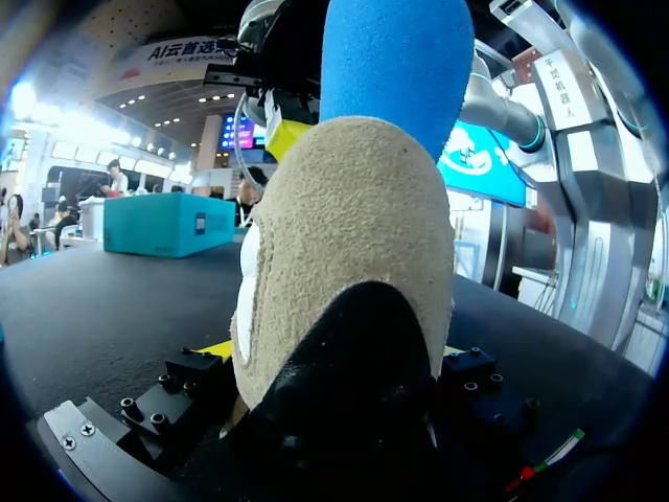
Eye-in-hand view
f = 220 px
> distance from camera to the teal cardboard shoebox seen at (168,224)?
That's 0.367 m.
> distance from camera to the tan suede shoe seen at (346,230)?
That's 0.055 m.
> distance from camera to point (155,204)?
That's 0.354 m.
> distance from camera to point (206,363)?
That's 0.063 m.
